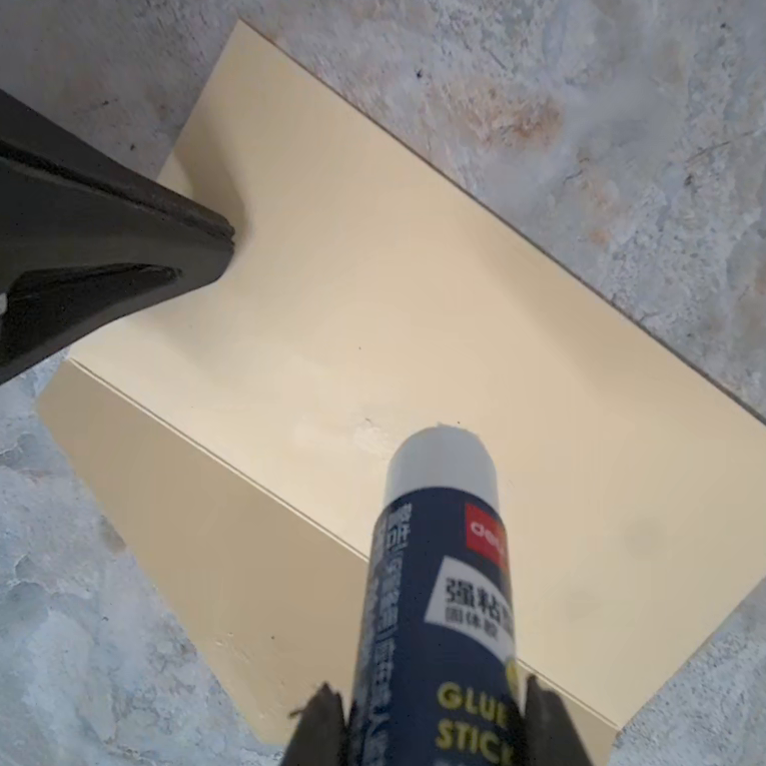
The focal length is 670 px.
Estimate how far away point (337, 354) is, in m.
0.207
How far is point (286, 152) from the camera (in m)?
0.191
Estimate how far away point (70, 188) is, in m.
0.144
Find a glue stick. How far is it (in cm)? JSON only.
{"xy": [442, 524], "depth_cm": 11.1}
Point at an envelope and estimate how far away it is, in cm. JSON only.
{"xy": [451, 286], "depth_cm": 19.9}
